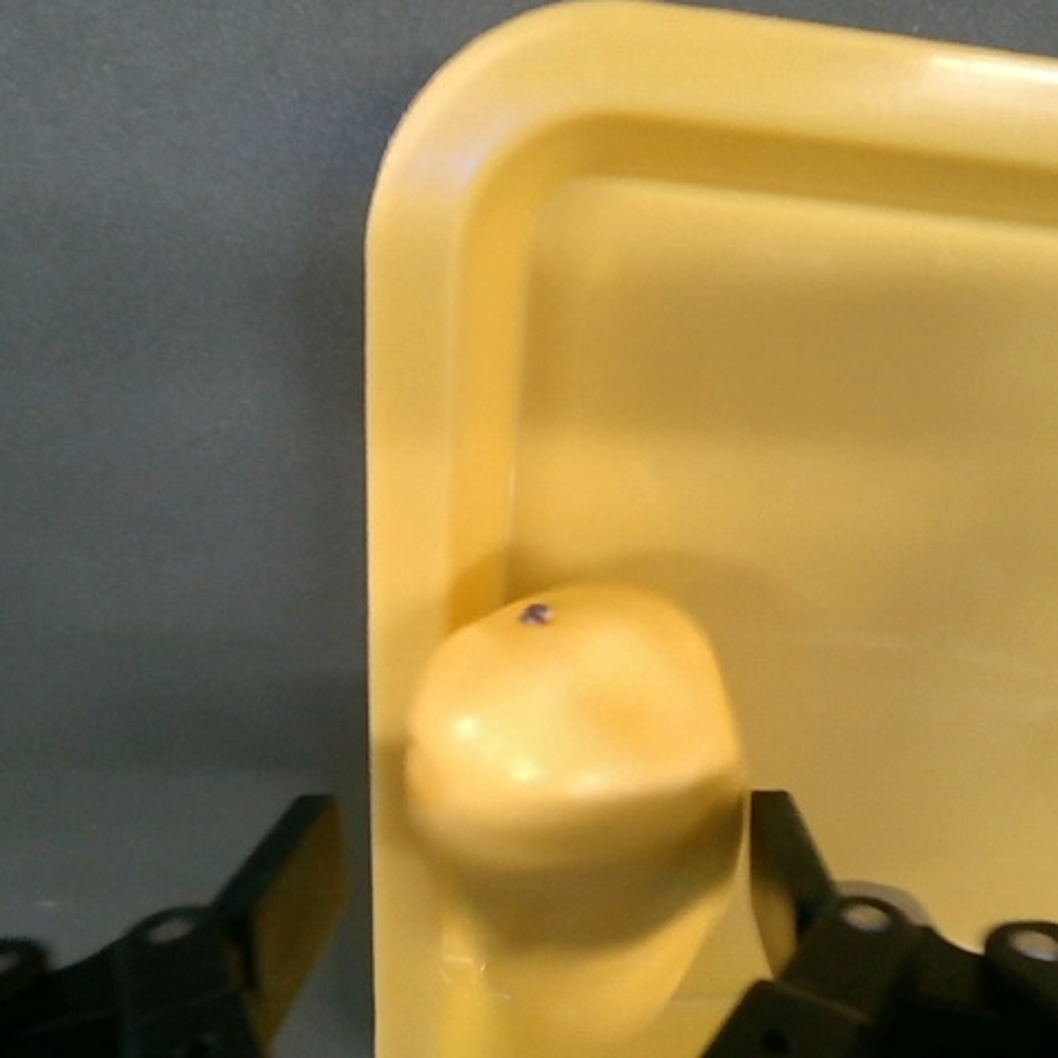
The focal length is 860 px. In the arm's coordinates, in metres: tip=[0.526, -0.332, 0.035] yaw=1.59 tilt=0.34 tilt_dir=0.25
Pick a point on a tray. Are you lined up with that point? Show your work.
Tray: pixel (873, 347)
Spot straight below the gripper: (546, 861)
Gap right in the picture ≈ 0.068 m
Gap up in the picture ≈ 0.090 m
Picture right, in the arm's axes = (cos(yaw), sin(yaw)) = (cos(1.59), sin(1.59)) = (-0.019, 1.000)
Picture up, in the arm's axes = (-sin(yaw), cos(yaw)) = (-1.000, -0.019)
Move = gap right * picture right + gap up * picture up = 0.068 * (-0.019, 1.000) + 0.090 * (-1.000, -0.019) = (-0.091, 0.066) m
Goal = tip + move = (0.526, -0.332) + (-0.091, 0.066) = (0.435, -0.266) m
Distance to move = sqrt((-0.091)^2 + 0.066^2) = 0.112 m
Lined up (within 0.02 m)? 0.112 >= 0.02, so no
